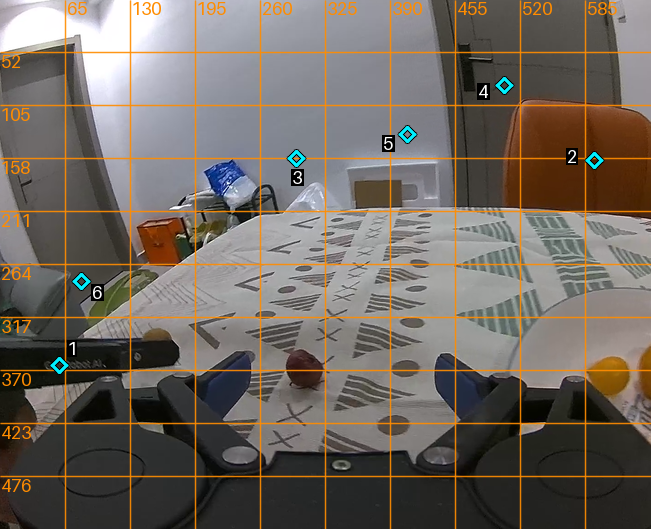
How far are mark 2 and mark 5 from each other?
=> 107.9cm
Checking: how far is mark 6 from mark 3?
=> 185.2cm
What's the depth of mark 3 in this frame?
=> 178.7cm
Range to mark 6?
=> 210.7cm
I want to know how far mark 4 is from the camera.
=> 122.3cm
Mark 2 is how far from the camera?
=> 53.1cm
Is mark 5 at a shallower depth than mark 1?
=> No
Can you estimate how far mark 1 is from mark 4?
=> 166.8cm
